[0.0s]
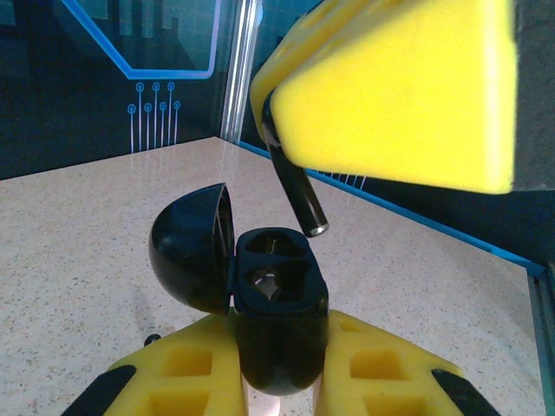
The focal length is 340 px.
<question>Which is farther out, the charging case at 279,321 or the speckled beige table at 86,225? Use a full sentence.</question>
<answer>Measured from the camera, the farther of the charging case at 279,321 and the speckled beige table at 86,225 is the speckled beige table.</answer>
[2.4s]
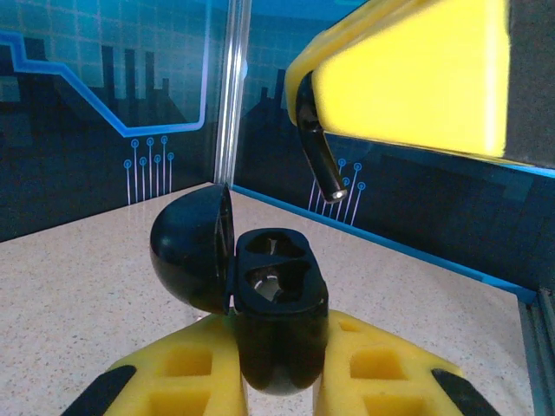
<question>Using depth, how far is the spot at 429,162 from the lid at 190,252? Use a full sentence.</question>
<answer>Taking depth into account, the spot at 429,162 and the lid at 190,252 are 67.5cm apart.</answer>
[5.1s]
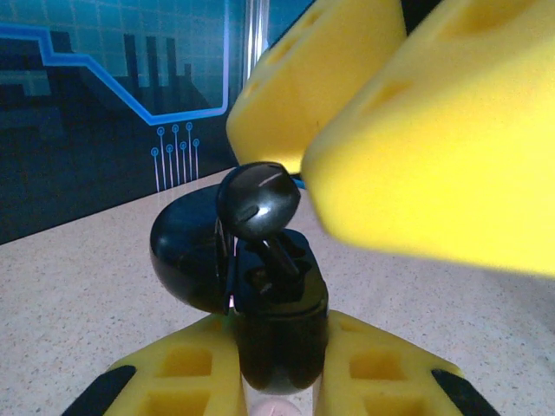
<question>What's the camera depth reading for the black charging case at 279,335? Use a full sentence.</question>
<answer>Along the camera's viewing axis, the black charging case at 279,335 is 6.6cm out.</answer>
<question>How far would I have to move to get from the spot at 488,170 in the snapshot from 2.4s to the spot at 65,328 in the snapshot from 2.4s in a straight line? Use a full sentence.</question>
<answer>The direct distance between the spot at 488,170 in the snapshot from 2.4s and the spot at 65,328 in the snapshot from 2.4s works out to 69.0cm.</answer>
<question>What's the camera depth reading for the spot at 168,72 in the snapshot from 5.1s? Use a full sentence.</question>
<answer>Judging by eye, the spot at 168,72 in the snapshot from 5.1s is 64.7cm from the camera.</answer>
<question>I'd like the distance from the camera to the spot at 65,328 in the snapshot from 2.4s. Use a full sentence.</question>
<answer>In camera coordinates, the spot at 65,328 in the snapshot from 2.4s has a depth of 37.5cm.</answer>
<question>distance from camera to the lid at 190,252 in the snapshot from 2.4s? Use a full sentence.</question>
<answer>Along the camera's viewing axis, the lid at 190,252 in the snapshot from 2.4s is 6.3cm out.</answer>
